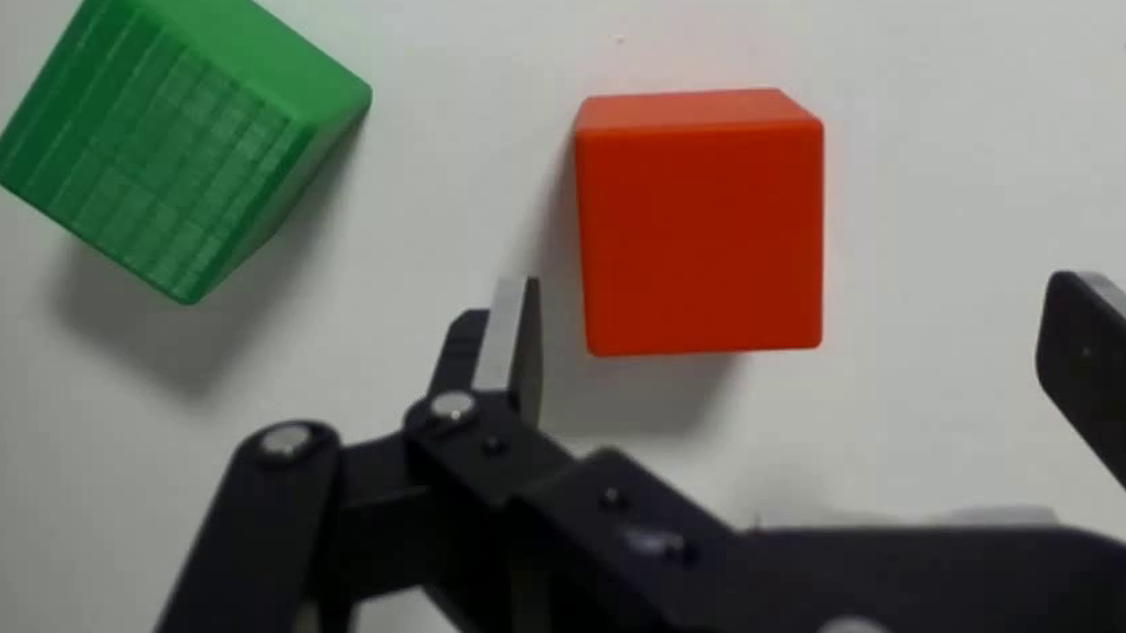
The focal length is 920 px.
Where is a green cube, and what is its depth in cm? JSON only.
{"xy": [164, 129], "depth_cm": 17.8}
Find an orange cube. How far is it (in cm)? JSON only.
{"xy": [699, 242], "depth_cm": 18.3}
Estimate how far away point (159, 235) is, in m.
0.183
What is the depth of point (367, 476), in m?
0.110
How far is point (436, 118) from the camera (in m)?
0.229
